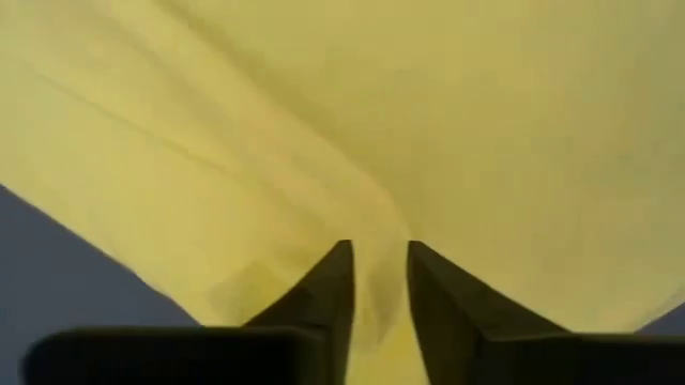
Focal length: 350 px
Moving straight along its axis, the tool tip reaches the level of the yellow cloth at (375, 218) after 4.8 cm.
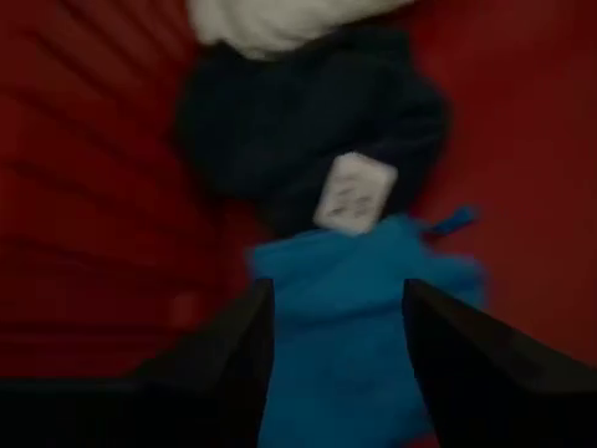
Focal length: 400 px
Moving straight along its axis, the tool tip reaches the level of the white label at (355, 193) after 17.4 cm.
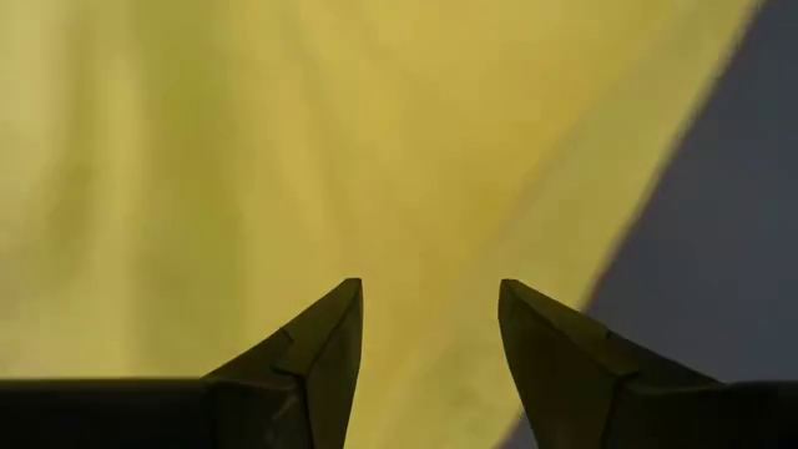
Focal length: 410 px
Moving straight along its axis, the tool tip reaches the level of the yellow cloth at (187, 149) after 6.8 cm.
